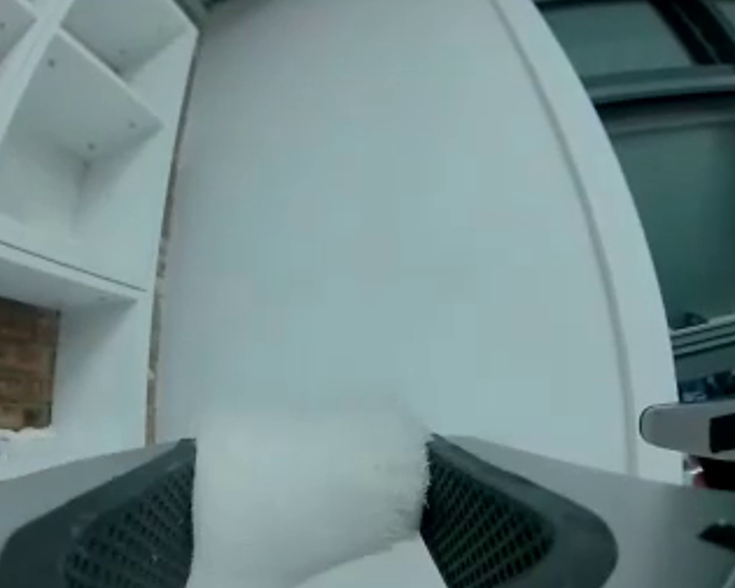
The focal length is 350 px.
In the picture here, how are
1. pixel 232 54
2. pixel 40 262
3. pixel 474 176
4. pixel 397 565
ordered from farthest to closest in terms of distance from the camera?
pixel 232 54 > pixel 474 176 > pixel 397 565 > pixel 40 262

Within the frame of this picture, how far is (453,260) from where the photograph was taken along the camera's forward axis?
71.4 cm

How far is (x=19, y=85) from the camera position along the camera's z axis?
0.255 meters

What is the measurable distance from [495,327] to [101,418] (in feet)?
2.275

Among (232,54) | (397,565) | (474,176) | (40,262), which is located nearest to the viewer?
(40,262)

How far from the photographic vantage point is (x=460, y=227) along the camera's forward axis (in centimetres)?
72.4

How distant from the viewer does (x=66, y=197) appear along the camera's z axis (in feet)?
1.710

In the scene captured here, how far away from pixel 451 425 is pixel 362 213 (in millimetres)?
475

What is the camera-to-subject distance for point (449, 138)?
30.42 inches

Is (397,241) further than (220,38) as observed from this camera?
No

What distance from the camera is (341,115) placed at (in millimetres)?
856

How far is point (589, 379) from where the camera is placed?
61.1 centimetres

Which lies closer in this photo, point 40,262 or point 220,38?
point 40,262

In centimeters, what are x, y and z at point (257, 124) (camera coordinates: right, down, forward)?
(-30.8, -49.6, 92.0)

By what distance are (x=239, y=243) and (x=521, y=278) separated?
25.54 inches

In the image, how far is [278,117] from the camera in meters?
0.906

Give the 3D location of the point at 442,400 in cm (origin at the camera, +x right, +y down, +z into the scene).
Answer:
(14.2, 19.8, 66.1)

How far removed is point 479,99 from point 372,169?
1.033 ft

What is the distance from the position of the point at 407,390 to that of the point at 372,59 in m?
0.865

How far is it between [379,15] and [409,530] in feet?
4.055

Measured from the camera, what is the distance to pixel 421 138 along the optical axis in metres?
0.790

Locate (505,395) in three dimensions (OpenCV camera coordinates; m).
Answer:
(0.254, 0.185, 0.639)

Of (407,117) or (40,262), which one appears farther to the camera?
(407,117)
